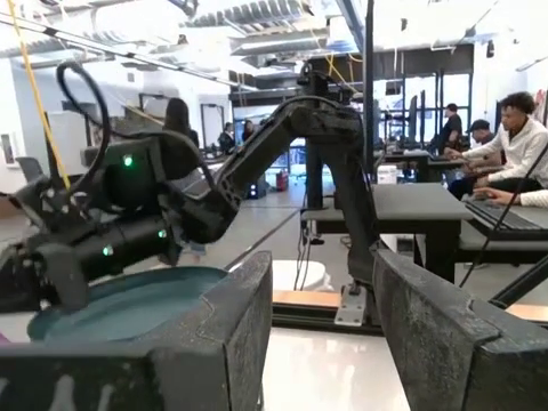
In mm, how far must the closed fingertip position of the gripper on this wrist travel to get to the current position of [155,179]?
328

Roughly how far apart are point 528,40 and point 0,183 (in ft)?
24.182

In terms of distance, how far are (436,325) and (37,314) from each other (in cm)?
41.2

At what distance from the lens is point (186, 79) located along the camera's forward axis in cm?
537.5

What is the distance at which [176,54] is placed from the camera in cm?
525.1

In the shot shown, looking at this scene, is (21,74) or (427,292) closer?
(427,292)

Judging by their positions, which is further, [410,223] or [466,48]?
[466,48]

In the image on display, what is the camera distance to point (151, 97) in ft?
17.174

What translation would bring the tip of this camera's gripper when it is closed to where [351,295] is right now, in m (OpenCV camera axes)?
(0.147, 0.169, 0.663)

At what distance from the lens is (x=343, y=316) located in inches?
27.03

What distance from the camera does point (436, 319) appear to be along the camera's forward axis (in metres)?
0.068

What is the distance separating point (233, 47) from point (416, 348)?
558.6cm

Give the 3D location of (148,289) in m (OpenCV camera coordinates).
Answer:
(-0.152, 0.103, 0.457)

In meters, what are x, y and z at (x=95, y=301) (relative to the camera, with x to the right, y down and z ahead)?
(-0.203, 0.110, 0.428)

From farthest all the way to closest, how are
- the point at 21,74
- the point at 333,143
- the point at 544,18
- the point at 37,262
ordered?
the point at 21,74 → the point at 544,18 → the point at 333,143 → the point at 37,262

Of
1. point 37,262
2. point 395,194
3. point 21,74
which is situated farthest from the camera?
point 21,74

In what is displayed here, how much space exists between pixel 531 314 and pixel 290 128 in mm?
576

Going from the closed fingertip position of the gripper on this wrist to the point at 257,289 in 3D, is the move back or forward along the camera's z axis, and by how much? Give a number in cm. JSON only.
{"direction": "back", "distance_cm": 2.7}

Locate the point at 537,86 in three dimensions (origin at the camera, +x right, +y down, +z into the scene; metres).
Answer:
(3.393, -1.539, 4.564)

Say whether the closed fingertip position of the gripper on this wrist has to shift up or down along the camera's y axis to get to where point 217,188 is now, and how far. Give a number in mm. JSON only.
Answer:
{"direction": "up", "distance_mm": 39}

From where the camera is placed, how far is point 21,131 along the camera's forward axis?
17.603 ft

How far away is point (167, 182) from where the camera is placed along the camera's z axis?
0.410 metres

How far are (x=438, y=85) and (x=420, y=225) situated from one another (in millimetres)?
4558

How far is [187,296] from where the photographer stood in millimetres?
452

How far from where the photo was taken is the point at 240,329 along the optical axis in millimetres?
69

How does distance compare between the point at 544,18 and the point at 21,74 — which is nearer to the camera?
the point at 544,18

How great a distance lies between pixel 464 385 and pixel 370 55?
36.60 inches
